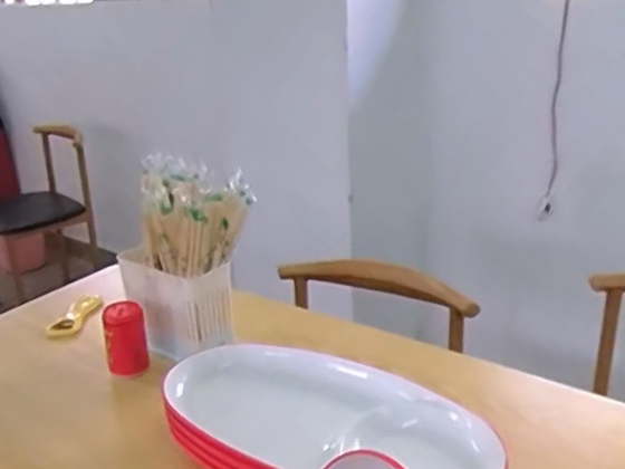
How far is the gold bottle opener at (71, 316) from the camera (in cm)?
96.0
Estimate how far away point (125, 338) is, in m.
0.781
